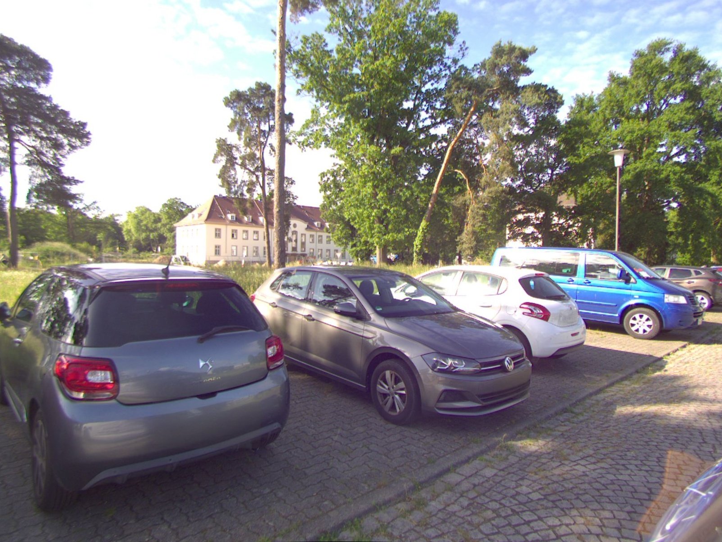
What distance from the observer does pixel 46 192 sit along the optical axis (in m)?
39.4

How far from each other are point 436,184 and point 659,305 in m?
31.4

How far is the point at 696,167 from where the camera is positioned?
5136cm

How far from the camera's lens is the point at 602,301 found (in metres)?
10.6

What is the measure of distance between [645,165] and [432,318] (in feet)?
185

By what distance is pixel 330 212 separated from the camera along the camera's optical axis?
67.8 metres

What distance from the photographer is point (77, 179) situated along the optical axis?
40055mm

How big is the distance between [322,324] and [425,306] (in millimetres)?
1201

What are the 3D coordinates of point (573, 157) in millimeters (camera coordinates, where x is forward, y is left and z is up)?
(59163, -27360, 14048)

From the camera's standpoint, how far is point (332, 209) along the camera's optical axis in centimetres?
6811

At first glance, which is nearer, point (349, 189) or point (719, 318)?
point (719, 318)

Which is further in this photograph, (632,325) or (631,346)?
(632,325)

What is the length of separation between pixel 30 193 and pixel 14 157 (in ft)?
10.5

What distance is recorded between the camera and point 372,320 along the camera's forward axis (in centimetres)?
471

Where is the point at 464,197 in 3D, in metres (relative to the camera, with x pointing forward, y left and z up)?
(40.08, -9.09, 6.28)

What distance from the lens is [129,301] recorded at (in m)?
2.98

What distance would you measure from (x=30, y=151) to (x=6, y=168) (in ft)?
18.9

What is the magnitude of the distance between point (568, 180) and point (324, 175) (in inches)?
1393

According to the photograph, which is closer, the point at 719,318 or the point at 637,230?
the point at 719,318

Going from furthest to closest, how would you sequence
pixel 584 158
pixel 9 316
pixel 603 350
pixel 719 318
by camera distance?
pixel 584 158 → pixel 719 318 → pixel 603 350 → pixel 9 316

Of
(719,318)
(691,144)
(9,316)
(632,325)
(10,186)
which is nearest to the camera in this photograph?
(9,316)

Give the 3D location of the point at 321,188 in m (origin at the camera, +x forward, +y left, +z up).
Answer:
(69.04, 6.08, 12.26)

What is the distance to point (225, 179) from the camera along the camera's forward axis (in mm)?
50378
